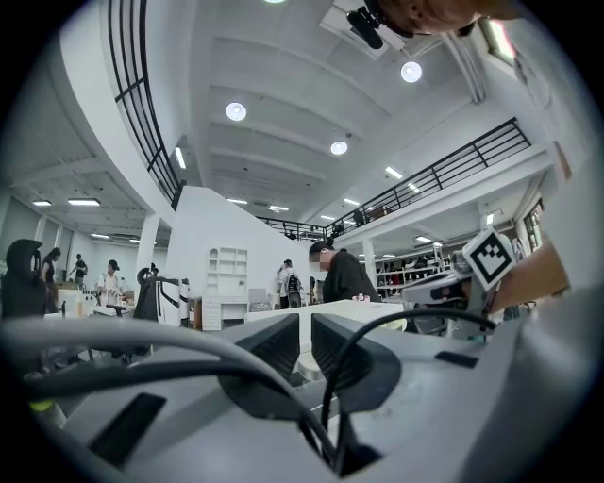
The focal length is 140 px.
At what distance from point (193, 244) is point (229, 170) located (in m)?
4.134

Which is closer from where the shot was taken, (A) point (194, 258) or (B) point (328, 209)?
(A) point (194, 258)

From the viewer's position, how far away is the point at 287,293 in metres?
3.216

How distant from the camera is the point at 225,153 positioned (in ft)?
15.319

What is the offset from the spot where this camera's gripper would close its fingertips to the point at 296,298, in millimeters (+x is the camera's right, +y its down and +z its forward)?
(-171, 1240, 3010)

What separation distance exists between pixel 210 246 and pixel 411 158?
7216 millimetres

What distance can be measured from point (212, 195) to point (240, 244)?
5.390ft

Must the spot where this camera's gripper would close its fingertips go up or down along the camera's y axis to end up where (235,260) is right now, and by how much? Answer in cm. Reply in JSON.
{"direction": "down", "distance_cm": 41.2}

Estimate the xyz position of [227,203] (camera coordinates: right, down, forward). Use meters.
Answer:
(-2.129, -1.094, 3.634)

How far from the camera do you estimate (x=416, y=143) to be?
3.486 m

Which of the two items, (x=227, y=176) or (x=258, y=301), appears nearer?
(x=258, y=301)

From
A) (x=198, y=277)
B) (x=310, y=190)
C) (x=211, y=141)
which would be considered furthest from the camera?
(x=310, y=190)

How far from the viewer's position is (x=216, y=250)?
3.189 m

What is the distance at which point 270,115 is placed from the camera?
3.567 m

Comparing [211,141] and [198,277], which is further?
[211,141]

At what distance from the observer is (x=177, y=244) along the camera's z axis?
2.840 meters

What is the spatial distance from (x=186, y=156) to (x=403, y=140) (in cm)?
763.1

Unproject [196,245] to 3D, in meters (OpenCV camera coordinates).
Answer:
(-2.637, 0.087, 3.017)

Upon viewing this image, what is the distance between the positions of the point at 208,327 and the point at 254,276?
1.614 meters

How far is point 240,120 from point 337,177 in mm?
4420

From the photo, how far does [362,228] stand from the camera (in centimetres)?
444.5

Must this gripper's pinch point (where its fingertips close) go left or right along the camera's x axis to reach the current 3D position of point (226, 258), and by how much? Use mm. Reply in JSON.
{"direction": "left", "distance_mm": 1925}

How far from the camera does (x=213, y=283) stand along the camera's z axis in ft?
9.759

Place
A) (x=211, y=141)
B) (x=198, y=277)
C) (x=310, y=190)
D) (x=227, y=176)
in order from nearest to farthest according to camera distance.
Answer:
(x=198, y=277) < (x=211, y=141) < (x=227, y=176) < (x=310, y=190)

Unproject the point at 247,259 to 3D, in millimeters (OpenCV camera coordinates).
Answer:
(-1436, 453, 3476)

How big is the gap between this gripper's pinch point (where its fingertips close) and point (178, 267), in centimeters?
400.6

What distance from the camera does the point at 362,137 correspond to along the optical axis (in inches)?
167.08
